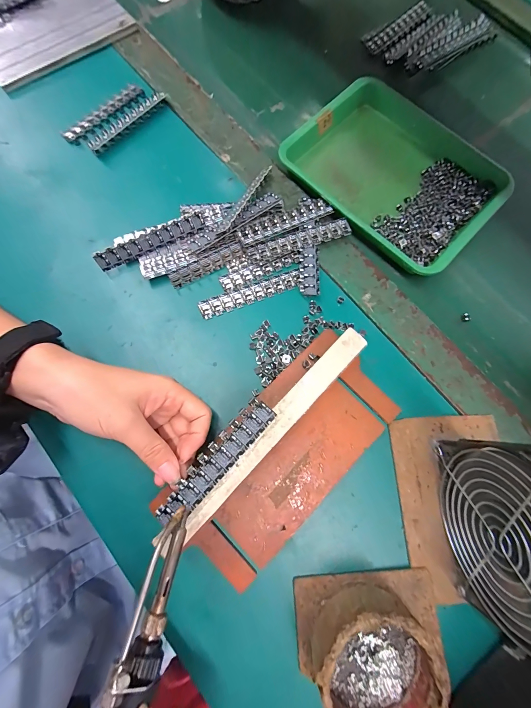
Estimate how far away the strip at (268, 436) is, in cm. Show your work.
Edges: (359, 333), (186, 526)
Real size ≈ 21.3 cm
Apparent size = √((359 - 186)² + (526 - 333)²) = 259 px
Focal length ≈ 290 px
Distance from the camera = focal length · real size / apparent size = 290 · 21.3 / 259 = 23.8 cm
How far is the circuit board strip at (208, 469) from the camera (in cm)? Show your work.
Edges: (265, 404), (160, 523)
Real size ≈ 11.6 cm
Apparent size = √((265 - 160)² + (523 - 404)²) = 159 px
Distance from the camera = focal length · real size / apparent size = 290 · 11.6 / 159 = 21.2 cm
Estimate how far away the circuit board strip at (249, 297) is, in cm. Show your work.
Edges: (200, 312), (300, 277)
Real size ≈ 10.6 cm
Apparent size = √((300 - 200)² + (312 - 277)²) = 106 px
Distance from the camera = focal length · real size / apparent size = 290 · 10.6 / 106 = 29.0 cm
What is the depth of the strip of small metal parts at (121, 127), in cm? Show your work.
Edges: (89, 148), (163, 92)
Real size ≈ 10.5 cm
Apparent size = √((163 - 89)² + (148 - 92)²) = 93 px
Distance from the camera = focal length · real size / apparent size = 290 · 10.5 / 93 = 32.7 cm
